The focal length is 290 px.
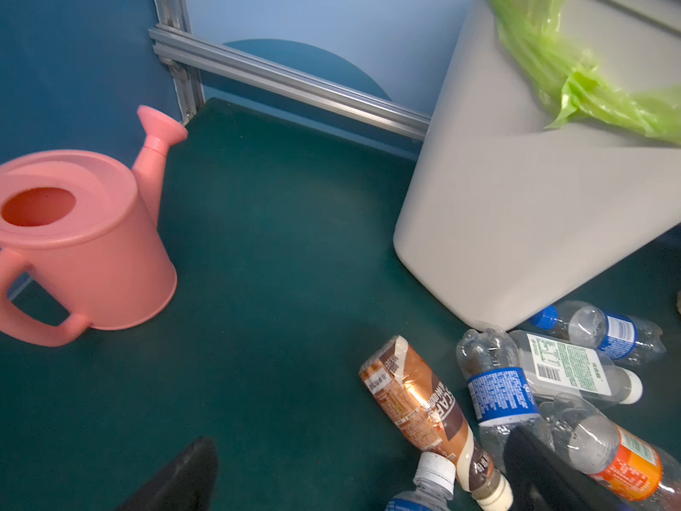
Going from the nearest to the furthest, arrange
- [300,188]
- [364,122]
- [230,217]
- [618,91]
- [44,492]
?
[618,91] → [44,492] → [230,217] → [300,188] → [364,122]

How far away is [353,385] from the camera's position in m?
0.285

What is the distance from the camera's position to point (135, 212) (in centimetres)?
23.1

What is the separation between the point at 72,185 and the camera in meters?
0.219

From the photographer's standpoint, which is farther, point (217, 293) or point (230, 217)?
point (230, 217)

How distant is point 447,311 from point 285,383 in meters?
0.218

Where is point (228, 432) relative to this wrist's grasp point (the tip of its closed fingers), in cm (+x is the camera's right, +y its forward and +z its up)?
(-10.1, 15.3, -8.4)

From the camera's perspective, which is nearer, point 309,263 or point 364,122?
point 309,263

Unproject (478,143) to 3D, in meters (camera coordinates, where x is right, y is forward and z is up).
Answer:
(0.116, 0.243, 0.087)

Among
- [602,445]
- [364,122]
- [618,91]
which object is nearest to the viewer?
[618,91]

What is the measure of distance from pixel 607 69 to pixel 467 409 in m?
0.283

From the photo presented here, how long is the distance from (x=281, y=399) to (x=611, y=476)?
0.318 metres

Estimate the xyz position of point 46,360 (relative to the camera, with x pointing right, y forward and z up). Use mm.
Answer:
(-253, 253, -84)

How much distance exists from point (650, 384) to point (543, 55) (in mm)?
451

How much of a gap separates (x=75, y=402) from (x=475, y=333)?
378mm

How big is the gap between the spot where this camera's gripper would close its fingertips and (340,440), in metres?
0.192

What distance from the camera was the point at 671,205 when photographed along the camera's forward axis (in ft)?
0.581

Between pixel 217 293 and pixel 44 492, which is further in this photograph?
pixel 217 293

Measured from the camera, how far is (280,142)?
0.509 metres

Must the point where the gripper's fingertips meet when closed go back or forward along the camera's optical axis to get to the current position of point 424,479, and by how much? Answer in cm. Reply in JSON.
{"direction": "forward", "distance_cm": 12.2}

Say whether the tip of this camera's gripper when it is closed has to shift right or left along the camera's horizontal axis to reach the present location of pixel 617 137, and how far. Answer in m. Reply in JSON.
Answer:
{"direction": "right", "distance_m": 0.166}

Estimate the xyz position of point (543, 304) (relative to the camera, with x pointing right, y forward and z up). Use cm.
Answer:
(21.3, 28.6, -4.9)

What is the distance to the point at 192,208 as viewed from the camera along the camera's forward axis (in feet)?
1.266

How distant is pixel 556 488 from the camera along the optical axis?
0.061m

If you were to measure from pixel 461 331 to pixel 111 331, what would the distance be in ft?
1.232

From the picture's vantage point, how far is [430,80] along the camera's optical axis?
467mm

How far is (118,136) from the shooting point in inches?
16.47
